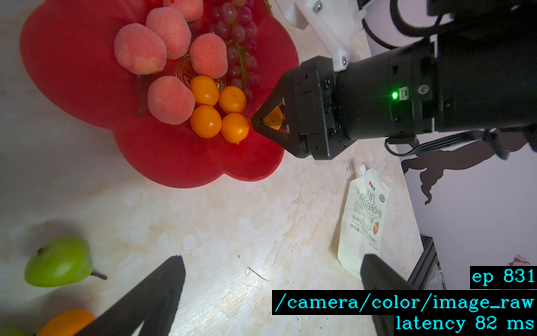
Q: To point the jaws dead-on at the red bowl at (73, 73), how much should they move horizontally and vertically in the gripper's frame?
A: 141 mm left; 80 mm up
